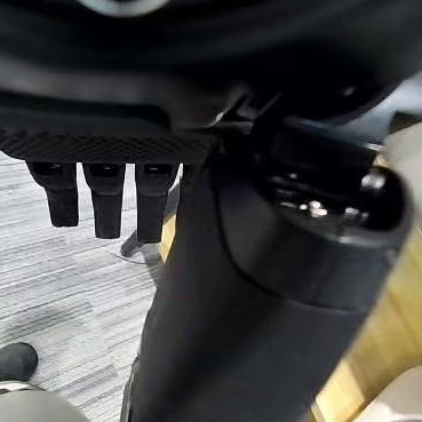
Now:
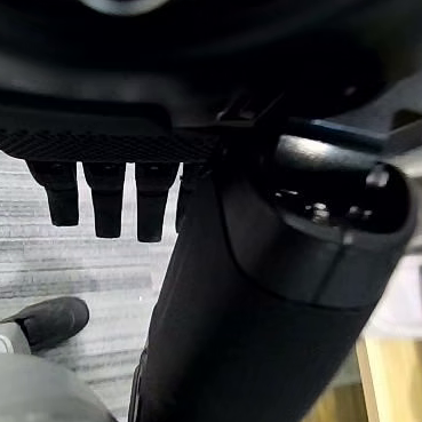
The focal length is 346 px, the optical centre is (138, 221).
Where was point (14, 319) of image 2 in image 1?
out of view
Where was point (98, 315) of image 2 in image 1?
[45, 351]
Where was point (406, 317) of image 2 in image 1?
hidden
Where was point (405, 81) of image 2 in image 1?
on the gripper
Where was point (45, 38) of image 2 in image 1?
on the gripper
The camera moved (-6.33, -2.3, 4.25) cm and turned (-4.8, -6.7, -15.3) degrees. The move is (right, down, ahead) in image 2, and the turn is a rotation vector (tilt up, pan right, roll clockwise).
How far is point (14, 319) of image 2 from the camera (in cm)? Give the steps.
Same point in image 1: out of view, so can't triangulate
Depth ≈ 48.1 cm
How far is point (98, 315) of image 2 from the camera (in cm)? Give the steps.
Same point in image 1: (45, 351)
Lens distortion: small
Without the rotation = (45, 351) rotated by (4.8, 6.7, 15.3) degrees = (63, 294)
Shift in x = 63 − 98 = -35 px
Pixels from centre = 63 − 138 = -75 px
Depth = (focal length × move right − pixels from centre × move ahead) ÷ shift = (346 × (-6.33) − (-75) × 4.25) ÷ (-35) = (-2190.18 − (-318.75)) ÷ (-35) = -1871.43 ÷ (-35) = 53.5 cm
